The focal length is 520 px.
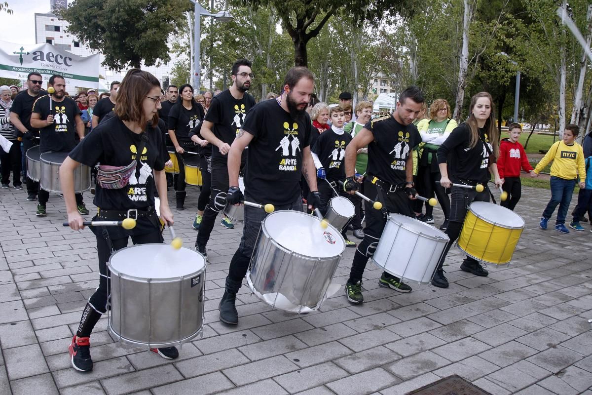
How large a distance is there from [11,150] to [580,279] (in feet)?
31.9

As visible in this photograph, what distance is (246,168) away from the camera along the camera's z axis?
13.9ft

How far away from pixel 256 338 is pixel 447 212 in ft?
15.7

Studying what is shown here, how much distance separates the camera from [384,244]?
4.63 meters

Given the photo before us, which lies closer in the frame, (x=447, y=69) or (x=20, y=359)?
(x=20, y=359)

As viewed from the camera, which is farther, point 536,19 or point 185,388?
point 536,19

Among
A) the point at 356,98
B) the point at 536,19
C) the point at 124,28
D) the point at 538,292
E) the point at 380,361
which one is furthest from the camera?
the point at 356,98

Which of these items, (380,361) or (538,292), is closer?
(380,361)

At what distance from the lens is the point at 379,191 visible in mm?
4930

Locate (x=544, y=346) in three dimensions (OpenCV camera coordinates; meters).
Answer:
(2.00, 1.20, 4.15)

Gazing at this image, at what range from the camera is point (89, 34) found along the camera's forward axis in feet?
112

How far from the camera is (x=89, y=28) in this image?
3391 centimetres

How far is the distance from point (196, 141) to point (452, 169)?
3172mm

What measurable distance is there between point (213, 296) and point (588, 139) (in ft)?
26.5

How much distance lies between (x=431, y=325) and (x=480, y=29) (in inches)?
844

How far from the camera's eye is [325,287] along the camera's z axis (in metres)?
3.65

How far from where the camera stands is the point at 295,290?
139 inches

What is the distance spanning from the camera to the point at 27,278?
5059 millimetres

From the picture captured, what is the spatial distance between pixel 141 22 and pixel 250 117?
3159cm

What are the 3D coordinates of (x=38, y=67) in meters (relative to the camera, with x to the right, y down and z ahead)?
(-6.35, -3.20, 12.73)

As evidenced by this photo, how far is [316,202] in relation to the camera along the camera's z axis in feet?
14.0

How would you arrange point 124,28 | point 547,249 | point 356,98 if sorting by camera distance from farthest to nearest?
point 356,98, point 124,28, point 547,249

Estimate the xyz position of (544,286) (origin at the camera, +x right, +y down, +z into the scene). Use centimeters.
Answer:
(276, 99, 572)
